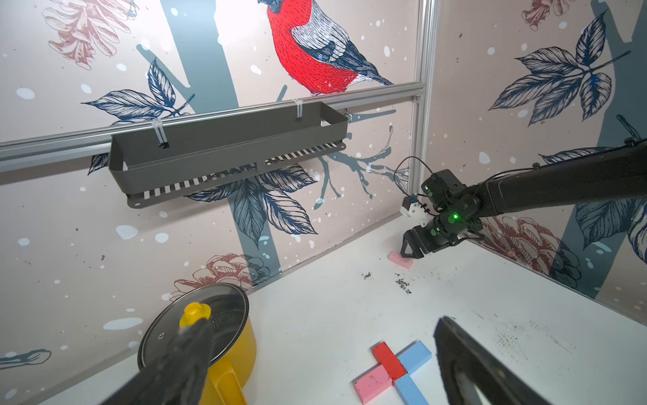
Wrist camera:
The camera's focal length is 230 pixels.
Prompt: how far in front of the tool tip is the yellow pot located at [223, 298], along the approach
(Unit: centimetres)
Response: Estimated 24.1 centimeters.

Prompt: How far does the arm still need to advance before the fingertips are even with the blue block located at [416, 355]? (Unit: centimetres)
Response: Roughly 18.8 centimeters.

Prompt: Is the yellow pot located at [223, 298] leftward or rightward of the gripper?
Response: For the yellow pot located at [223, 298], it's left.

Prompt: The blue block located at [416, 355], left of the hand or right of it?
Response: Pretty sure it's right.

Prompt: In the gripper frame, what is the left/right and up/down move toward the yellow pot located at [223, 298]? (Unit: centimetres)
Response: The alignment correction needed for the yellow pot located at [223, 298] in the end effector's frame is 18.6 centimeters left and 26.6 centimeters down.

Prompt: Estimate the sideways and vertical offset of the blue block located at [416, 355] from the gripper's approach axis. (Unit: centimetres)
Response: The gripper should go 17.4 centimeters right and 34.2 centimeters down.

